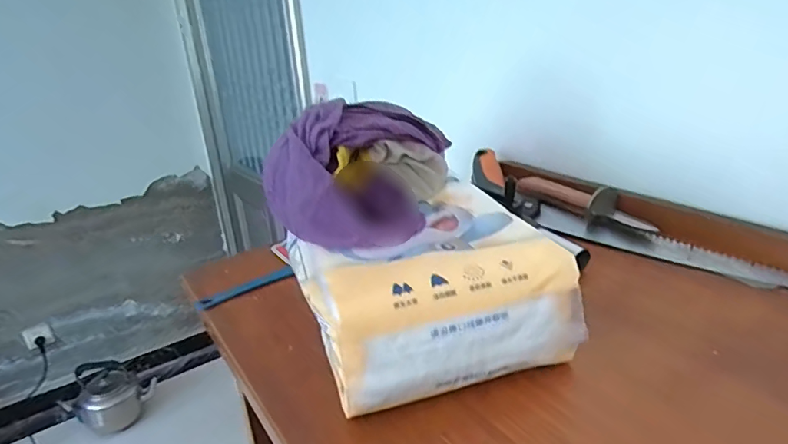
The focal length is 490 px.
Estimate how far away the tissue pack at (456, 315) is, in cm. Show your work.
Edge pixels: (322, 341), (574, 256)
Physical size ≈ 19.4 cm
Size in the image = sqrt((574 - 322)^2 + (341 - 256)^2) = 266 px
Depth = focal length * physical size / size in the image = 490 * 19.4 / 266 = 35.7 cm
